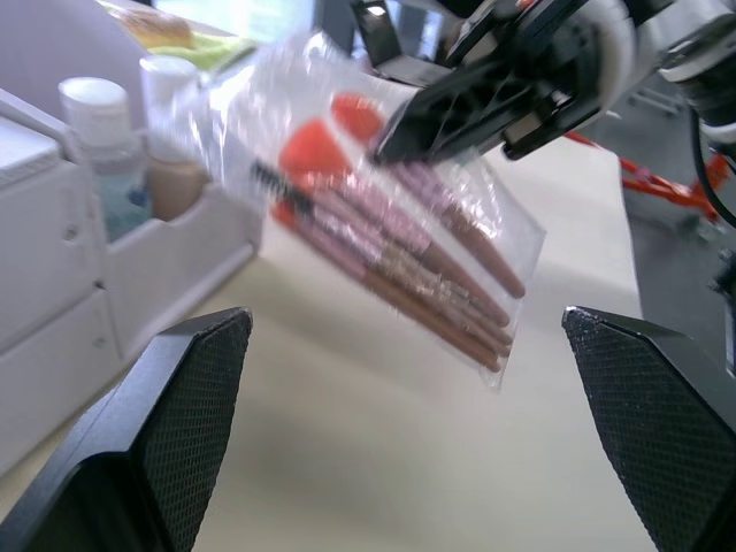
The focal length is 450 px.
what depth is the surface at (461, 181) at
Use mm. Around 176 mm.
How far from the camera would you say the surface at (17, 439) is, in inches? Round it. Around 7 in.
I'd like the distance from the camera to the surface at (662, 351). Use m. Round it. Around 0.07 m.
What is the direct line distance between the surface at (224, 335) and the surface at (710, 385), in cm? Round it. Around 8 cm.
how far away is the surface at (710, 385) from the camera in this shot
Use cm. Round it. Around 6 cm.
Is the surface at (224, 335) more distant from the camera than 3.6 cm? Yes.
